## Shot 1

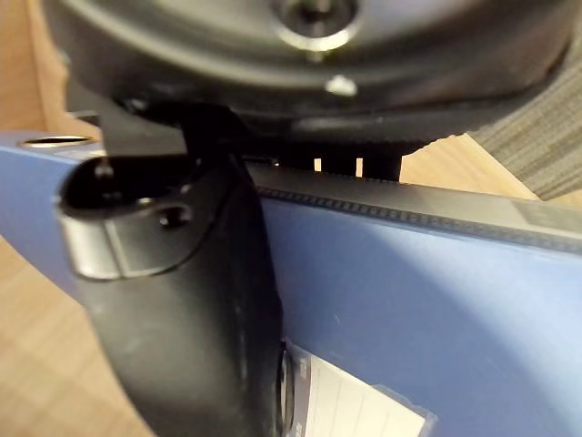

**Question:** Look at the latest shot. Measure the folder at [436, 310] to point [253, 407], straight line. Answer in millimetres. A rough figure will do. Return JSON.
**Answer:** {"estimate_mm": 50}

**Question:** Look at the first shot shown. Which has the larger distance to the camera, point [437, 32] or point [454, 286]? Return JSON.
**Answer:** {"estimate": "point [454, 286]"}

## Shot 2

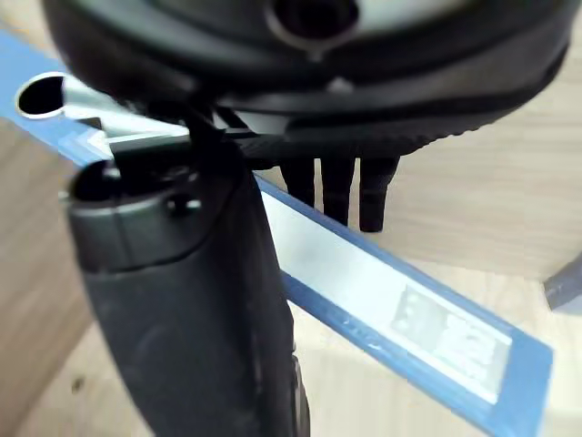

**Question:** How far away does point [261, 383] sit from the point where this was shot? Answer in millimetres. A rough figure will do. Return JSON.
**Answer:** {"estimate_mm": 63}

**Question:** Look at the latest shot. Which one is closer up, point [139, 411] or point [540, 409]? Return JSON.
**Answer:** {"estimate": "point [139, 411]"}

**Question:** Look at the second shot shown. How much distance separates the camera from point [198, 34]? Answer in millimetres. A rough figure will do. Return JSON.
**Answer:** {"estimate_mm": 44}

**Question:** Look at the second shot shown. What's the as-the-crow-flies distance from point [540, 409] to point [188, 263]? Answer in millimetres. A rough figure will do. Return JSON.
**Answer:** {"estimate_mm": 133}

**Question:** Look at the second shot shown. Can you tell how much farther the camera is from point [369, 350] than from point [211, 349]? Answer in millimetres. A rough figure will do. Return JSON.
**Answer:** {"estimate_mm": 48}

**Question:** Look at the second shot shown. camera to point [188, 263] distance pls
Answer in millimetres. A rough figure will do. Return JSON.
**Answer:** {"estimate_mm": 49}

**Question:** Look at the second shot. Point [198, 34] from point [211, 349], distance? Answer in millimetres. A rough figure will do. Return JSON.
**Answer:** {"estimate_mm": 56}

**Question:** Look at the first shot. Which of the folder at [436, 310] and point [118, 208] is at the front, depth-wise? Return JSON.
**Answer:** {"estimate": "point [118, 208]"}

